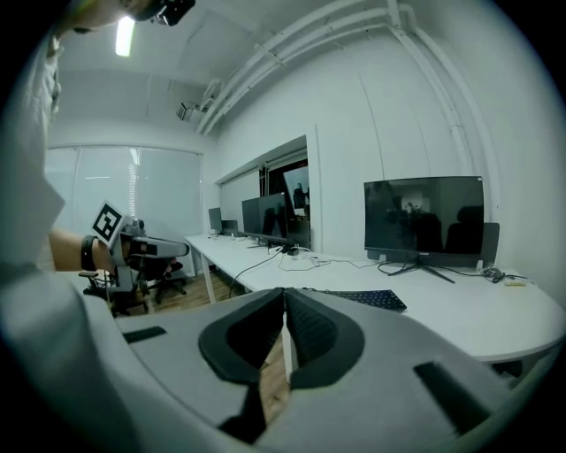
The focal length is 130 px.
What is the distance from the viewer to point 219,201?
265.1 centimetres

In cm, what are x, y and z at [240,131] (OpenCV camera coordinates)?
(-69.8, -145.2, 182.4)

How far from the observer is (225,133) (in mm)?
2219

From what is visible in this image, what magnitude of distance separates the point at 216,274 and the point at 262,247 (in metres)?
1.73

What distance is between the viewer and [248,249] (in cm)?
121.2

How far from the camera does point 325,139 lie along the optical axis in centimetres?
96.6

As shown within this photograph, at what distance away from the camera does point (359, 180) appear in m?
0.84

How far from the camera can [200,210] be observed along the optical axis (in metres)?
2.35

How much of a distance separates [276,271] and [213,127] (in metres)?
3.29

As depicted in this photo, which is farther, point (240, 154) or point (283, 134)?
point (240, 154)

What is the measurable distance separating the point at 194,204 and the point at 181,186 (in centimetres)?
42.1

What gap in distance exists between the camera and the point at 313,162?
104.6cm

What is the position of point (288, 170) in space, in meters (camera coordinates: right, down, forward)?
(0.057, -0.634, 1.549)

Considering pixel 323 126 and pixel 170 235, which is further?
pixel 170 235

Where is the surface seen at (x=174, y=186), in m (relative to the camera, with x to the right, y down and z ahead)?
(-1.978, -0.660, 1.975)

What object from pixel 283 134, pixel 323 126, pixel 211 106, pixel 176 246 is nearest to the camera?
pixel 176 246

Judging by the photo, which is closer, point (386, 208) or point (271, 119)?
point (386, 208)

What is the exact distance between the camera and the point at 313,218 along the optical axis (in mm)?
1082

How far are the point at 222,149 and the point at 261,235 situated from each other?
2.12 metres

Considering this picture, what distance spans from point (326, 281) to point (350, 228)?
0.49m

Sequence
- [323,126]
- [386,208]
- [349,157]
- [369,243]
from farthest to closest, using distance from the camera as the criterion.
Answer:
[323,126] → [349,157] → [369,243] → [386,208]

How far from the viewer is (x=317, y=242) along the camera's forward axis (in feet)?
3.52

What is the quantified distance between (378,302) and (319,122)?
1293 mm
